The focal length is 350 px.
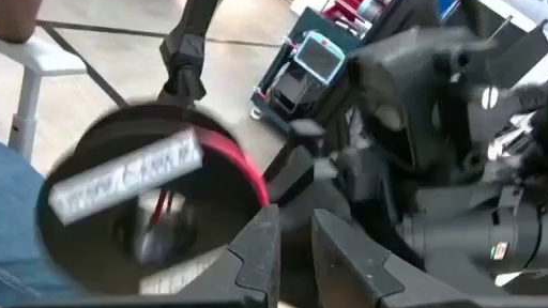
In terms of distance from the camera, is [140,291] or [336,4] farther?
[336,4]

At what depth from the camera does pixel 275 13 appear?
17.535 feet

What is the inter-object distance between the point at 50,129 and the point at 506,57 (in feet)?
13.285

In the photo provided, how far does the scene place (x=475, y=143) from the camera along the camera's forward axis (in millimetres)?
119

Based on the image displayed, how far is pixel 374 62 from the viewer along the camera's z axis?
0.423ft

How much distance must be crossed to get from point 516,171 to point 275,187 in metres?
0.102

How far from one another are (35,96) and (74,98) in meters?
1.092

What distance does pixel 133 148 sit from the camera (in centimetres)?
9.3

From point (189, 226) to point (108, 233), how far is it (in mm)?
23

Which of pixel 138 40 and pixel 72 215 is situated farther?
pixel 138 40

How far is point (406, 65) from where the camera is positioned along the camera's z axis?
0.119 m

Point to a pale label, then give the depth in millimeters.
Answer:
(135, 183), 94 millimeters

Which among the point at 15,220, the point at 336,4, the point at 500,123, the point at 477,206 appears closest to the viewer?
the point at 500,123

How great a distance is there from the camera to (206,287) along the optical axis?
59mm

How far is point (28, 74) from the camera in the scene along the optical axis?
0.710 metres

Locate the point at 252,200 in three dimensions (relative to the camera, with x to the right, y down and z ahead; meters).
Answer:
(-0.007, 0.014, 0.105)

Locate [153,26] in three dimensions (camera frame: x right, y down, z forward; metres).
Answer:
(-1.016, -1.075, 2.900)

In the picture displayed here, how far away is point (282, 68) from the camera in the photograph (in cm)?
254.1
